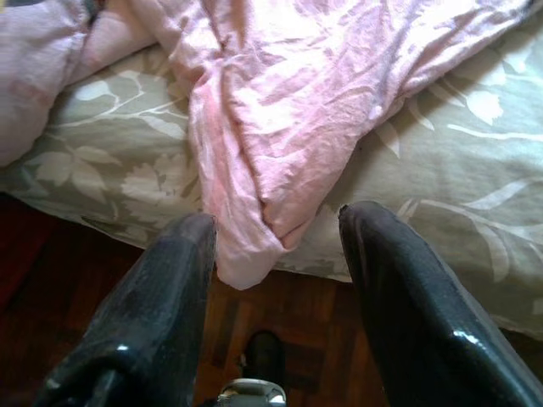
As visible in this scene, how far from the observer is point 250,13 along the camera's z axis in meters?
0.251

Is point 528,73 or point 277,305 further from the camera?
point 277,305

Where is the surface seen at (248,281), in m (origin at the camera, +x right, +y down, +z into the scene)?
(-0.016, 0.064, 0.267)

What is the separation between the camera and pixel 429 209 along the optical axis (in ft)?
0.896

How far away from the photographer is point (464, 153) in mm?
270

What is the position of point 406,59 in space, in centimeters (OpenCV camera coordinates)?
(10.1, -10.2, 24.5)

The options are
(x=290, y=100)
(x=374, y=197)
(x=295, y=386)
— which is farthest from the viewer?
(x=295, y=386)

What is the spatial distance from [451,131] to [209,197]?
0.200m

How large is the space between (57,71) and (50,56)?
0.037ft

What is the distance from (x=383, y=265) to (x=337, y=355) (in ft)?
2.148

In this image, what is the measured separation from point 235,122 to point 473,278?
240mm

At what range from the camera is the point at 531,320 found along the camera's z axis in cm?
32.5

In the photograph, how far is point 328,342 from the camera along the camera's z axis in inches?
25.85

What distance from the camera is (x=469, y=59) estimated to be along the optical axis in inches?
11.15

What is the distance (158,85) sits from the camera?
0.934 ft

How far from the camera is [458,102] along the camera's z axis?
276 millimetres

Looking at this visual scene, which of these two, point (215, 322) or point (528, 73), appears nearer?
point (528, 73)

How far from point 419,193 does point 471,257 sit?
2.79 inches

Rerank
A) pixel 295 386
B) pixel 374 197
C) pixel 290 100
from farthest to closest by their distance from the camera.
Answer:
pixel 295 386 > pixel 374 197 > pixel 290 100

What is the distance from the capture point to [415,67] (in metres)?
0.249

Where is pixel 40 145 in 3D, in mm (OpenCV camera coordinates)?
(-200, -48, 297)

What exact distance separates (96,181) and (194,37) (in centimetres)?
15.5
